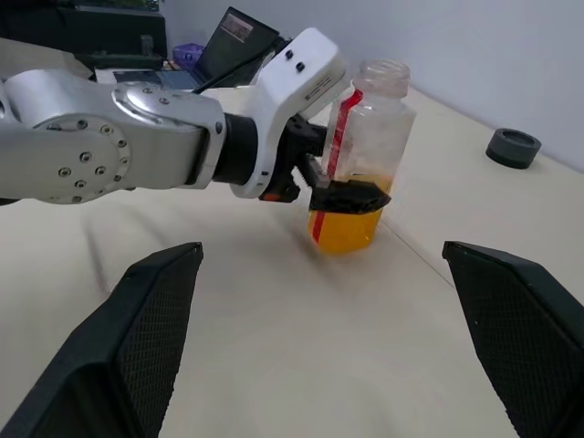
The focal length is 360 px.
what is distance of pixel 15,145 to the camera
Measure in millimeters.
Around 163 millimeters

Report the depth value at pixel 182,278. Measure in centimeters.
Around 8.7 centimeters

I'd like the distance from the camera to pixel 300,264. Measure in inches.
Around 12.3 inches

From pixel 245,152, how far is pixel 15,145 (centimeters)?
Around 12.7 centimeters

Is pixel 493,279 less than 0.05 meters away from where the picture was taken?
No

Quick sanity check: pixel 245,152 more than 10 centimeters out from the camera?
Yes

